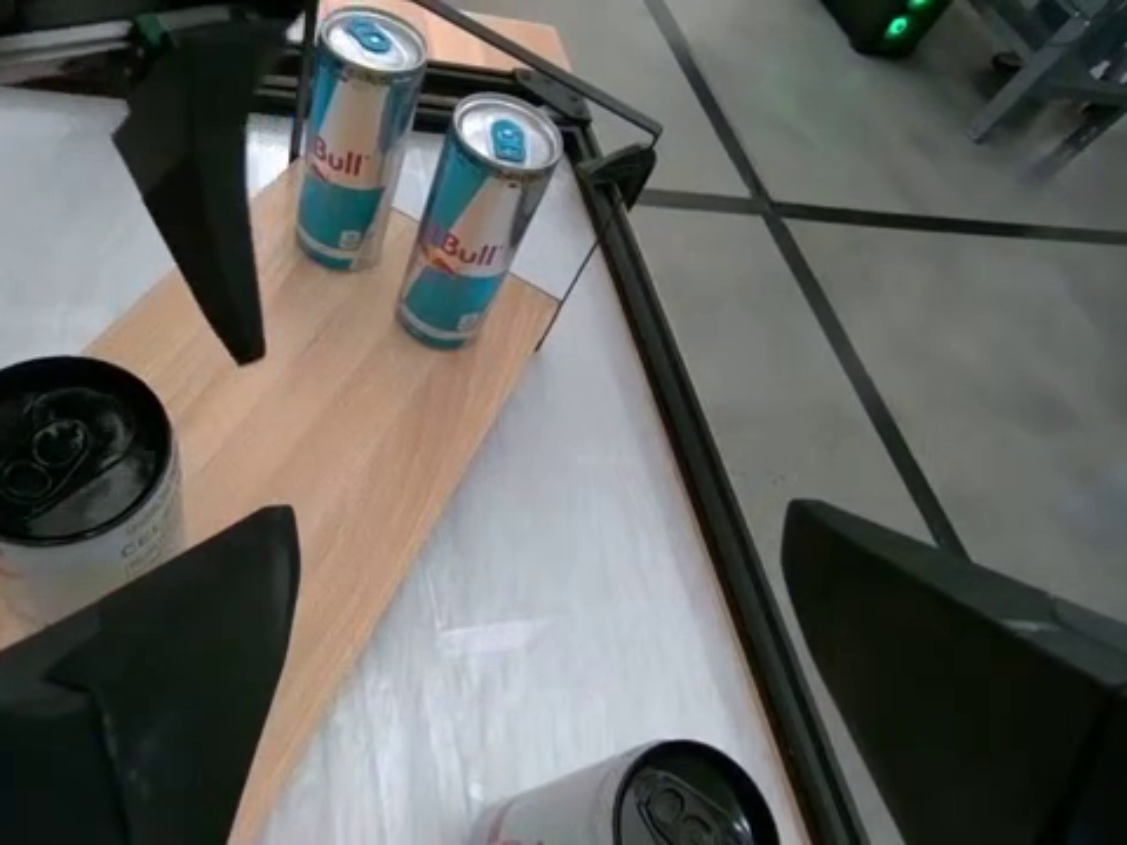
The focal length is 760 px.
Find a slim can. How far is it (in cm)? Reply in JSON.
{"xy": [374, 50], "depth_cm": 35.2}
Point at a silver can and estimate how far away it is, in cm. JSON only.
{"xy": [55, 449], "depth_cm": 18.8}
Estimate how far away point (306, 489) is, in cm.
37.1
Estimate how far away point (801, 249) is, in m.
2.190
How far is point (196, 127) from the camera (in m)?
0.177
